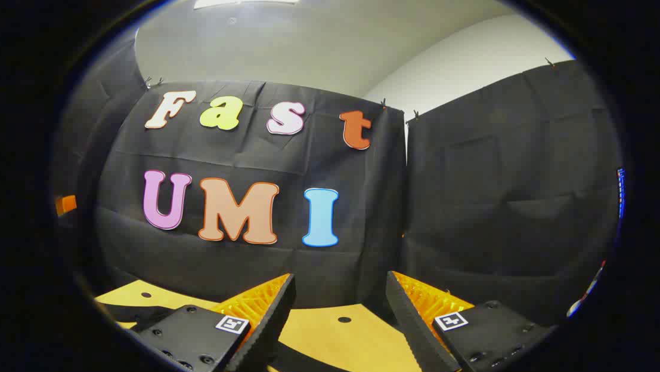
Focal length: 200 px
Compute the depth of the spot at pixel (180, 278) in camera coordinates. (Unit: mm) 590 millimetres.
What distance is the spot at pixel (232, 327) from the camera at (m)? 0.059 metres.
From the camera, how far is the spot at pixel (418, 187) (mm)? 1238 millimetres.
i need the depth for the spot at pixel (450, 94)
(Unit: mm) 1289 millimetres.
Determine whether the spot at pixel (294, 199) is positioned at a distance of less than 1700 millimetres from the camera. Yes.
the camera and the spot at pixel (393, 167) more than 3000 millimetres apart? No.
